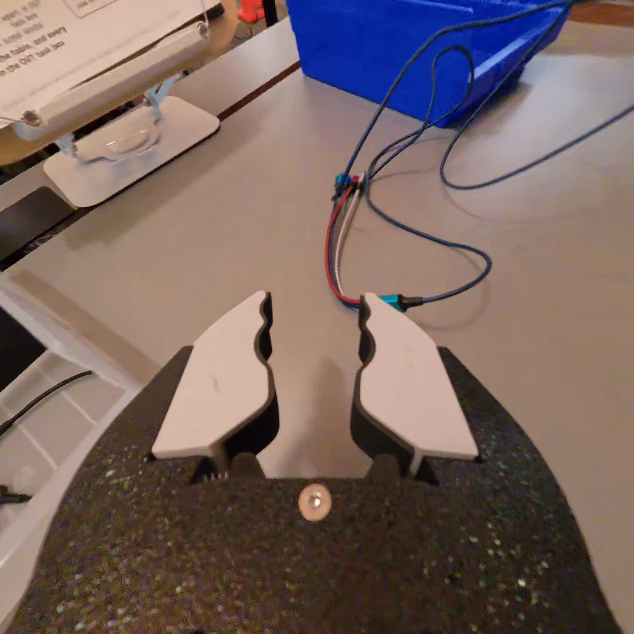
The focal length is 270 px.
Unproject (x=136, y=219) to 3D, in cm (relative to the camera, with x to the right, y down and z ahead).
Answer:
(-21.2, -11.5, 31.6)

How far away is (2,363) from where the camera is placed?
0.219 meters

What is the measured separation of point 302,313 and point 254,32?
3.376 meters

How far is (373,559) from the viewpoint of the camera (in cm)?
4.2

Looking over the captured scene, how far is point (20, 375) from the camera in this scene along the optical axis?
0.761ft

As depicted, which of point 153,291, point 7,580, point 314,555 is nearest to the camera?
point 314,555

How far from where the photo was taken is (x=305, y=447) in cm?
18.4

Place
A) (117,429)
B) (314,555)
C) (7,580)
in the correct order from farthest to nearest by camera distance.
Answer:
(7,580)
(117,429)
(314,555)

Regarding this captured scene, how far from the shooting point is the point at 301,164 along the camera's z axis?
329 millimetres

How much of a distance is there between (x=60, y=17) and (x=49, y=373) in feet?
0.988

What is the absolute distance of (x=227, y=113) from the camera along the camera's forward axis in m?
0.408

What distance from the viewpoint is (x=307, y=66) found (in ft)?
1.357

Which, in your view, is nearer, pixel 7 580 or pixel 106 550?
pixel 106 550

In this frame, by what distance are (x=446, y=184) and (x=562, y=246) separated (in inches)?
4.74

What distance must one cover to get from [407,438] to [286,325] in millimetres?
174

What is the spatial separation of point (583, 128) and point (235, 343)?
0.442 m

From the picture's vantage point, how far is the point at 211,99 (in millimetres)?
433

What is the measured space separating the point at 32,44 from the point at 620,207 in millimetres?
524

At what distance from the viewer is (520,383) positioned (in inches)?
7.37

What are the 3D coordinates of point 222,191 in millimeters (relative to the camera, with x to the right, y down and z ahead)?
(-113, -151, 323)

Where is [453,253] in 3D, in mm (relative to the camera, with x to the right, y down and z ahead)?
(123, -58, 243)

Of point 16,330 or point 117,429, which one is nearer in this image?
point 117,429

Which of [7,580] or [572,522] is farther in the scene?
[7,580]
